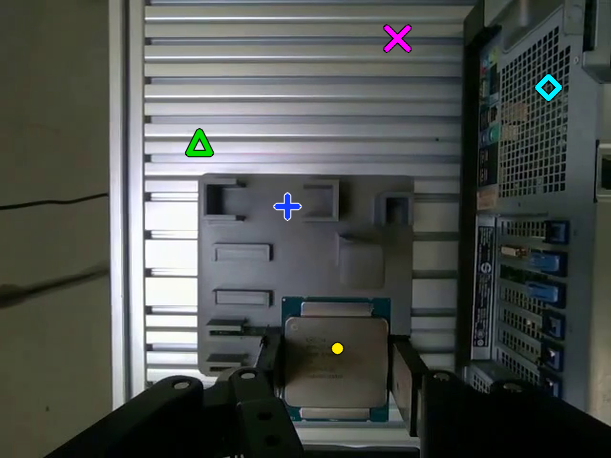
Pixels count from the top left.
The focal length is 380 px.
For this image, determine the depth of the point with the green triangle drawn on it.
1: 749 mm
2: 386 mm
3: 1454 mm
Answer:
2
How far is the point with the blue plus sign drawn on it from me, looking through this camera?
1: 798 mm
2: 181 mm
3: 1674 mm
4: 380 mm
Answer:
4
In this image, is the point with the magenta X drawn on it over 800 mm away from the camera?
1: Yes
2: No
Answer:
2
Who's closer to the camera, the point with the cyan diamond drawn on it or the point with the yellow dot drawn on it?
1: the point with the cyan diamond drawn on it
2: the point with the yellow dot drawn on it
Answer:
2
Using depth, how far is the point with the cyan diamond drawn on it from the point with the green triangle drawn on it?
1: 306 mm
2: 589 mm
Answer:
1
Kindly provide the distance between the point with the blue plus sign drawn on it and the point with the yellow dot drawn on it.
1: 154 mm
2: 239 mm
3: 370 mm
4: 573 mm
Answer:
2
